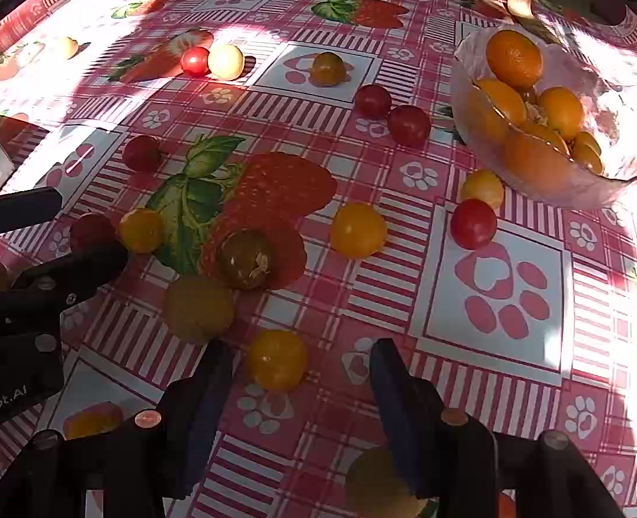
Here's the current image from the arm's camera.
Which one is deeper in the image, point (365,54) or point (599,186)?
Point (365,54)
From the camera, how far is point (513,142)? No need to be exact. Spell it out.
Five inches
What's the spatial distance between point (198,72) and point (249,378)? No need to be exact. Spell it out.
Eight inches
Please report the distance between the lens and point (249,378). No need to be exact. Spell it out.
Five inches
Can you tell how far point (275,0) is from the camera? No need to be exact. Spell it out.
Eleven inches
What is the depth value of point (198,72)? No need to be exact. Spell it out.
Eight inches
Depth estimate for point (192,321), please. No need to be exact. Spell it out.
Four inches
